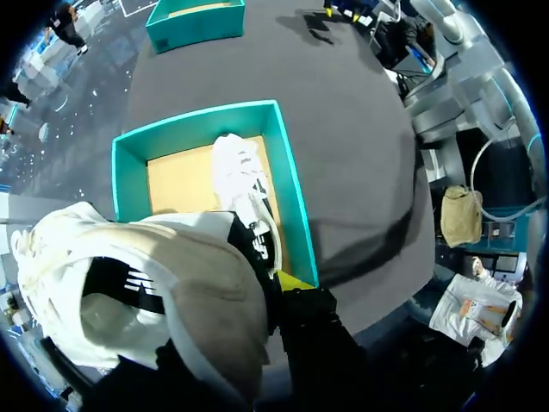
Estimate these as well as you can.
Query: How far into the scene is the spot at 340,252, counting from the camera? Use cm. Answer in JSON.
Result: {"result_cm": 43.4}
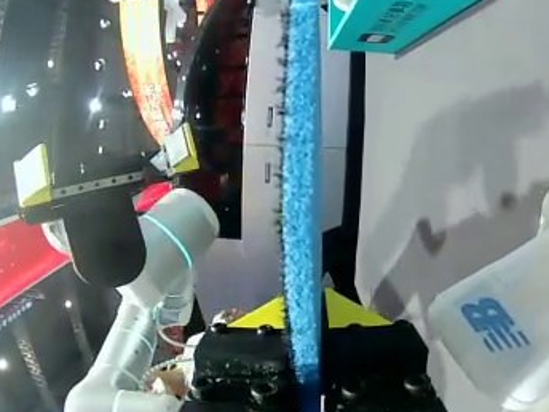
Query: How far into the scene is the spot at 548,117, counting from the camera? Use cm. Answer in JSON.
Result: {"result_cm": 20.8}
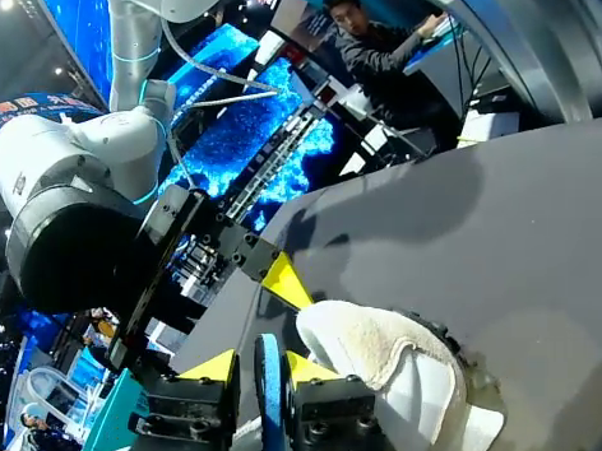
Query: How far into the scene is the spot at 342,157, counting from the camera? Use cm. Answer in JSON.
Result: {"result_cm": 251.1}
